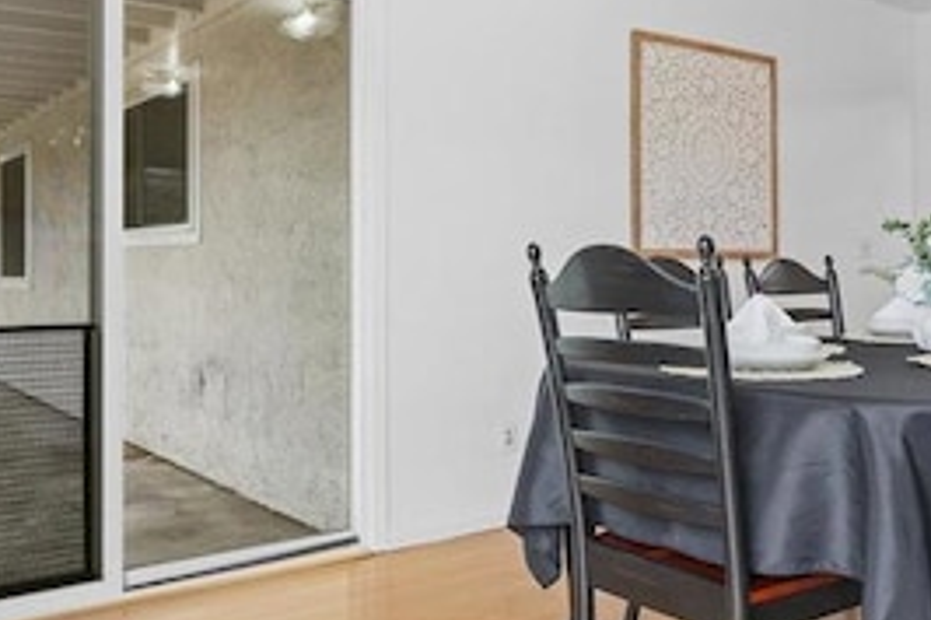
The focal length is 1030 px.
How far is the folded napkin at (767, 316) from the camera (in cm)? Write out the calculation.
Edges: (729, 338), (806, 327)
Real size ≈ 15.7 cm
Size in the image = √((806 - 729)² + (338 - 327)²) = 78 px
Depth = focal length · real size / size in the image = 1030 · 15.7 / 78 = 207.3 cm
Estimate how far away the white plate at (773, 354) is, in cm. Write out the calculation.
Edges: (730, 354), (829, 354)
Real size ≈ 19.4 cm
Size in the image = 829 - 730 = 99 px
Depth = focal length · real size / size in the image = 1030 · 19.4 / 99 = 201.8 cm
